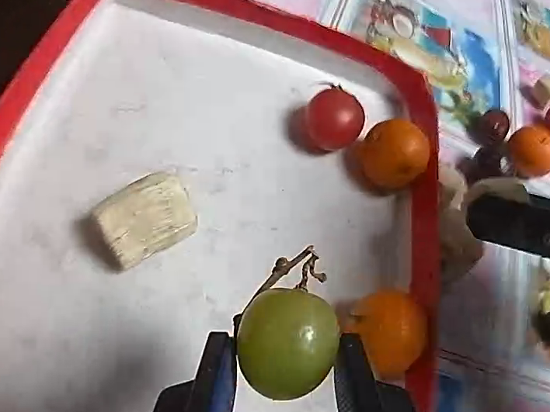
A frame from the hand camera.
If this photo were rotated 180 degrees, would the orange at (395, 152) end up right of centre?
no
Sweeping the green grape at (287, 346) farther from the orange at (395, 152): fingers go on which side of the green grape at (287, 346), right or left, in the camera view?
right
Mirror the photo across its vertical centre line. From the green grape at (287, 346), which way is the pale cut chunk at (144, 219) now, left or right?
right
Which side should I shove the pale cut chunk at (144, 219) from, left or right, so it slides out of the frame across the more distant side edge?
left
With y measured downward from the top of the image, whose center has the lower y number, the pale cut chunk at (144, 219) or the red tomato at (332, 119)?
the red tomato
